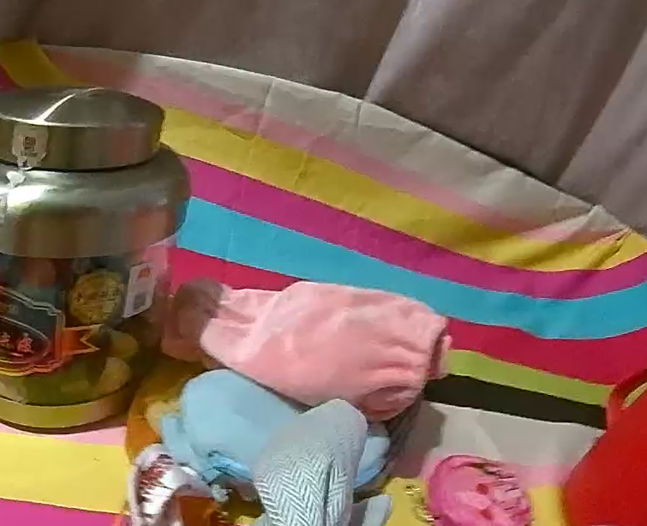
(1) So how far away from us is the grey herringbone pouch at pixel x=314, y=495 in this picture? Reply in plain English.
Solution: It's 0.120 metres away.
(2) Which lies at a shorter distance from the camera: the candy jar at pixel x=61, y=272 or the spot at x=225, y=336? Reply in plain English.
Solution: That's the candy jar at pixel x=61, y=272.
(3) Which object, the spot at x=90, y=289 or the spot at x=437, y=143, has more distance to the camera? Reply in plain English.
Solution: My answer is the spot at x=437, y=143.
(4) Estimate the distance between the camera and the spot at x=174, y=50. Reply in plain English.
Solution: The depth is 0.491 metres.
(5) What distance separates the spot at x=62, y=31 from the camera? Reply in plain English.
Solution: I'd say 0.449 metres.
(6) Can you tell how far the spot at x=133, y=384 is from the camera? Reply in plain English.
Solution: It's 0.281 metres away.
